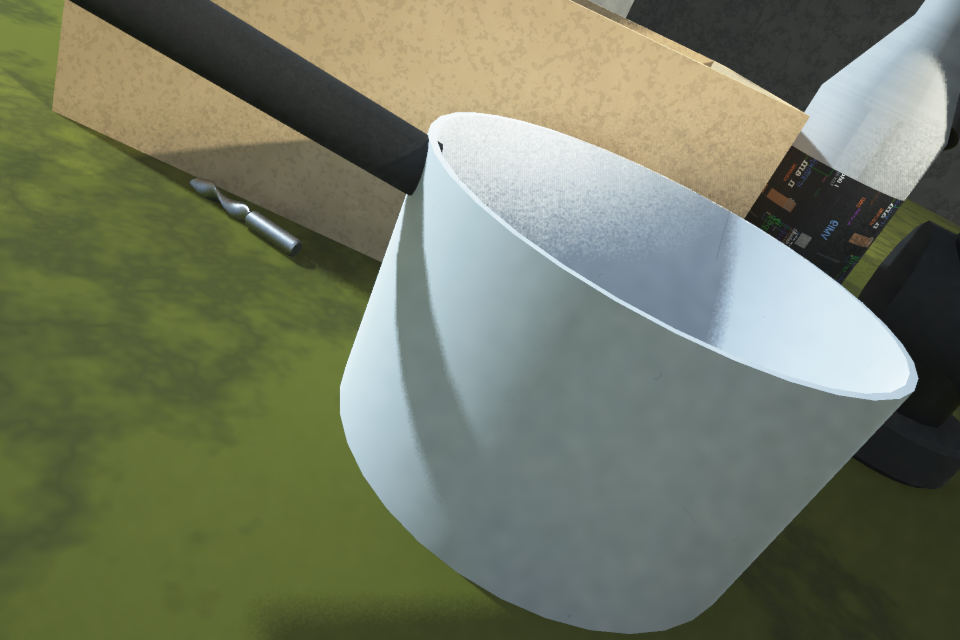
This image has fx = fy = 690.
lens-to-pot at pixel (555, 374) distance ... 19.5 centimeters
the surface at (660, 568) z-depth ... 22.3 centimeters
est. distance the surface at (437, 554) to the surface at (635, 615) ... 7.2 centimeters
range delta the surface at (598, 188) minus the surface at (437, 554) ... 12.2 centimeters
